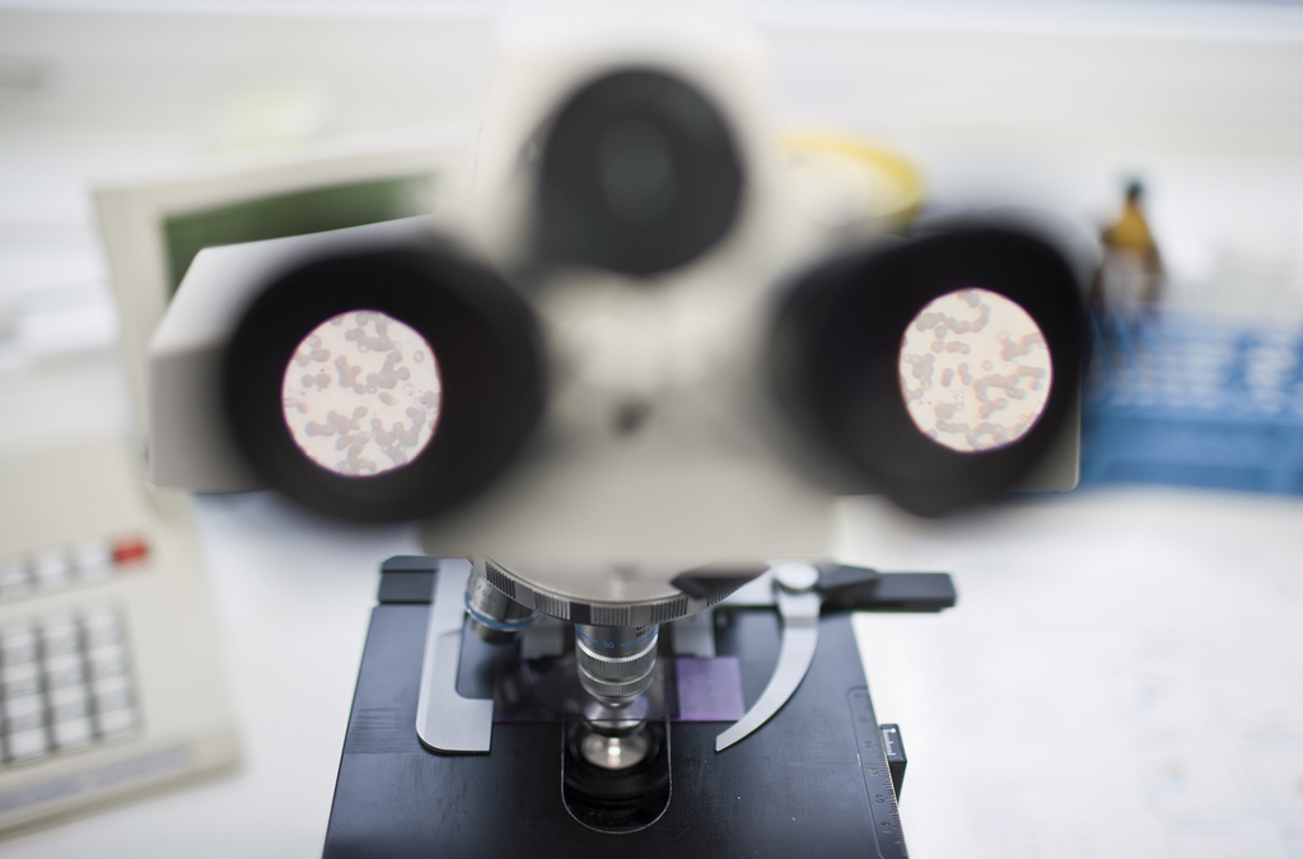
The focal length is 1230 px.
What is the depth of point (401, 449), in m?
0.15
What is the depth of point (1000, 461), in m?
0.16
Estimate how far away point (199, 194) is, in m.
0.21
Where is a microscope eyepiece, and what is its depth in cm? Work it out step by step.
Location: (383, 381)
Opposite edges: (227, 405), (542, 360)
Size in the image = √((542 - 227)² + (405 - 360)²) = 318 px
Physical size ≈ 3.9 cm
Depth = focal length × physical size / size in the image = 1230 × 3.9 / 318 = 15.1 cm
